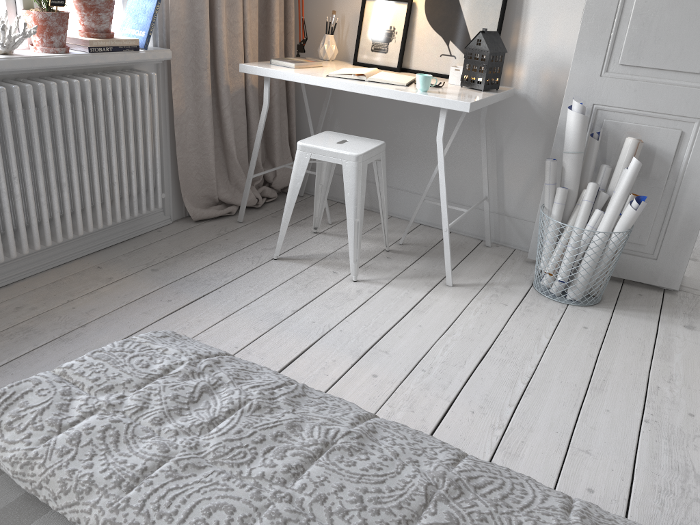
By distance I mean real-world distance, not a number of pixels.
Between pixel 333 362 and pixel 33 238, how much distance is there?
47.5 inches

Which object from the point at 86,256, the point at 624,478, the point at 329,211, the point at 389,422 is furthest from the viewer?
the point at 329,211

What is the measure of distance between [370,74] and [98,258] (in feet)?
4.58

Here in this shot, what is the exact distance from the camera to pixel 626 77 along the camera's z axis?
2488 millimetres

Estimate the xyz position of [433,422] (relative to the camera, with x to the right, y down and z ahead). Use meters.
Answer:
(0.24, 0.47, 1.76)

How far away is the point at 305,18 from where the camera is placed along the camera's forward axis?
324 cm

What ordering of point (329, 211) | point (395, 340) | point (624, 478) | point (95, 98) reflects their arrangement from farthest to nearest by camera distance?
point (329, 211)
point (95, 98)
point (395, 340)
point (624, 478)

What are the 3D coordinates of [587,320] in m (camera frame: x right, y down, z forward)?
(0.95, 0.24, 2.43)

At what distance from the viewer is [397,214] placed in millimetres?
3347

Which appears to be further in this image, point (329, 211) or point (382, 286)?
point (329, 211)

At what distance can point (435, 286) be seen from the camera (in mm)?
2603

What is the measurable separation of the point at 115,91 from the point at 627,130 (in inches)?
82.7

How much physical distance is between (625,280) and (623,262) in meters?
0.12

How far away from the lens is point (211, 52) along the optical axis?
9.23 ft

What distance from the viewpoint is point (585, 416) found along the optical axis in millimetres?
1855

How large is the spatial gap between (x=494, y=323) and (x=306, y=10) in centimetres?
197

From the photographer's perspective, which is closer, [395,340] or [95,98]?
[395,340]

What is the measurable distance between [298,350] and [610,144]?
1.62 metres

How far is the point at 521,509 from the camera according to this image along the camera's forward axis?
0.70m

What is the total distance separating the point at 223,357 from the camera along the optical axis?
0.98m

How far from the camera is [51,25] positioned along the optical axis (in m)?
2.14

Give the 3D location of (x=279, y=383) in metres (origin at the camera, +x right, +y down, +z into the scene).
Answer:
(-0.11, 0.19, 0.91)

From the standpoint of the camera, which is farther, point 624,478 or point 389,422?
point 624,478
